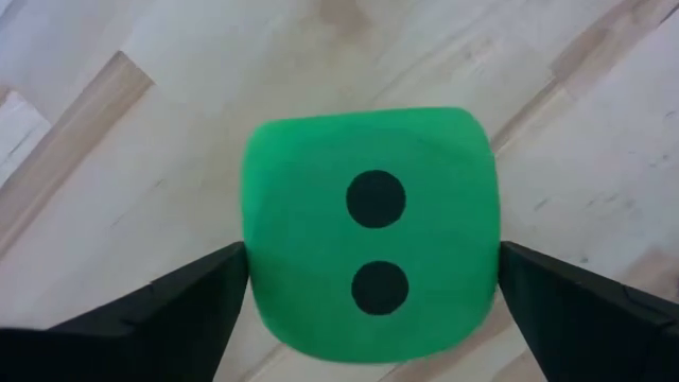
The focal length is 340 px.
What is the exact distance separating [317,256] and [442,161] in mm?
45

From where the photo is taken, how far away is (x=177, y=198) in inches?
7.06

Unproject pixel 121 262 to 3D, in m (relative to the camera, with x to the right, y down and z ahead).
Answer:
(-0.121, 0.037, 0.186)

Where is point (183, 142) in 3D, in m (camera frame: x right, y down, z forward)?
(-0.081, -0.026, 0.174)

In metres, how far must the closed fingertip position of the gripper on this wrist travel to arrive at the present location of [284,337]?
0.039

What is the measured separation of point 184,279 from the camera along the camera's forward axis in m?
0.077

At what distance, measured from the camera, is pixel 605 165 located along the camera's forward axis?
6.88 inches

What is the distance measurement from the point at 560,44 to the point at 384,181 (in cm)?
13.5

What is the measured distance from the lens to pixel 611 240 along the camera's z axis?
0.596ft

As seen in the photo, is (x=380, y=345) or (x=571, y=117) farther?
(x=571, y=117)

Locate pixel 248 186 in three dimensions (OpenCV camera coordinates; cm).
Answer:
(-2.8, -0.2, 10.3)

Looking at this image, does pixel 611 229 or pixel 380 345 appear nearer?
pixel 380 345

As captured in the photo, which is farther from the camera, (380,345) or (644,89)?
(644,89)

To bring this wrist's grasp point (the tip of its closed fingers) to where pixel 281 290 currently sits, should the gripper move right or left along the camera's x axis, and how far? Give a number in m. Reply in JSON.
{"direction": "left", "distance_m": 0.029}

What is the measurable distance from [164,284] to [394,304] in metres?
0.063

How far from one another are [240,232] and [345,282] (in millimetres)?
97

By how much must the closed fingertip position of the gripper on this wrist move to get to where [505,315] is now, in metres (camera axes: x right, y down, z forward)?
(0.080, 0.049, 0.080)

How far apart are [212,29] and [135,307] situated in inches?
5.68

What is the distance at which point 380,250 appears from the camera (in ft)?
0.329

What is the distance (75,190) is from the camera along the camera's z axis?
0.588 ft

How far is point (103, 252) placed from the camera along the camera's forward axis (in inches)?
7.28

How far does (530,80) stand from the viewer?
0.168 metres

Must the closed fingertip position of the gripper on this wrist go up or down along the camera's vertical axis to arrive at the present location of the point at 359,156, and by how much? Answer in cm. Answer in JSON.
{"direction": "up", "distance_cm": 3.0}

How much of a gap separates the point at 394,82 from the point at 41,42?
0.173m

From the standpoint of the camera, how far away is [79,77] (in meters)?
0.169
